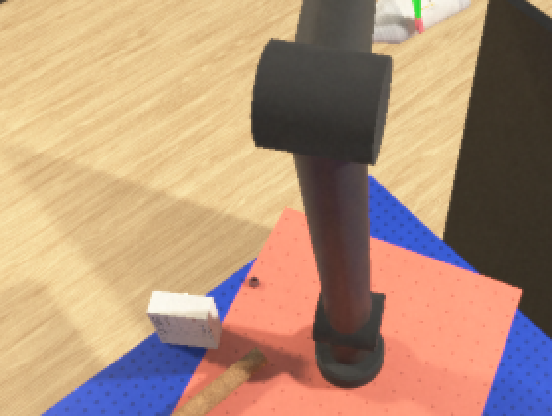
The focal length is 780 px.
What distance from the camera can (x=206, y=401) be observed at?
90.8 centimetres

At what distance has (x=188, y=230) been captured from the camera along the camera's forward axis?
1.84m

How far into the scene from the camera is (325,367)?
90.6cm

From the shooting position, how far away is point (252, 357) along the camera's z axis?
0.93 metres

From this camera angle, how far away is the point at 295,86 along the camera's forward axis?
1.404 ft

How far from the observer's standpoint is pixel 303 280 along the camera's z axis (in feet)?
3.31

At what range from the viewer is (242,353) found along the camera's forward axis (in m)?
0.96

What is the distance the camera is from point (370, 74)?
1.391 ft
